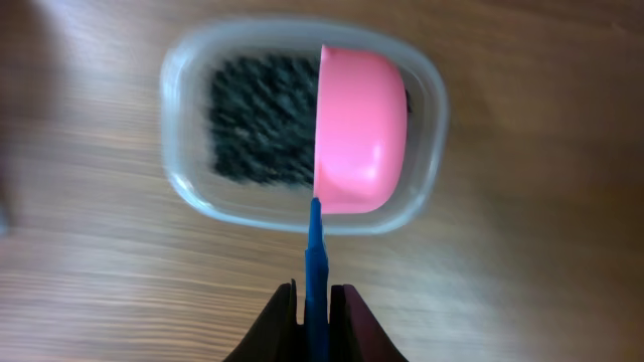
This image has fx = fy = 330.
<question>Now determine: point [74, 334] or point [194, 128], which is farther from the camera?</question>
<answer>point [74, 334]</answer>
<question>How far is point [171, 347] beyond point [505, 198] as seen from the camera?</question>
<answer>0.046 meters</answer>
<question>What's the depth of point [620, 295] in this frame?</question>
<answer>0.312 meters</answer>
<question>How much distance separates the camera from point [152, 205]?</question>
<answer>0.279 meters</answer>
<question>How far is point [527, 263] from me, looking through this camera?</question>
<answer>0.301 meters</answer>
